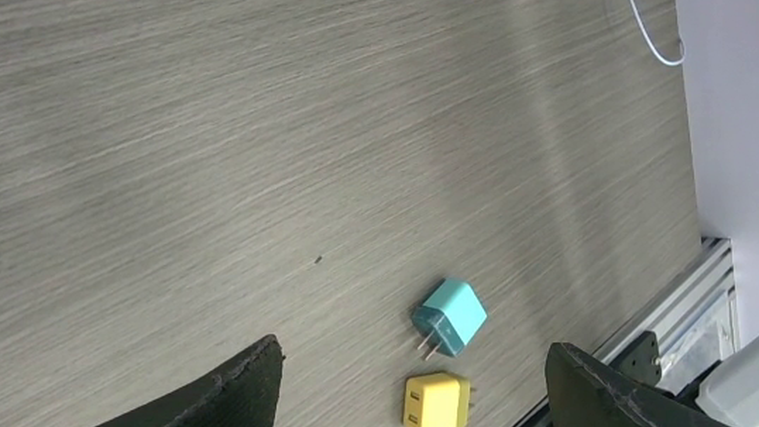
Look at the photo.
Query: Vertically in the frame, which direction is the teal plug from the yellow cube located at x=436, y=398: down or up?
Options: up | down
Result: up
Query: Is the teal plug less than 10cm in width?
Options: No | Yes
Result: Yes
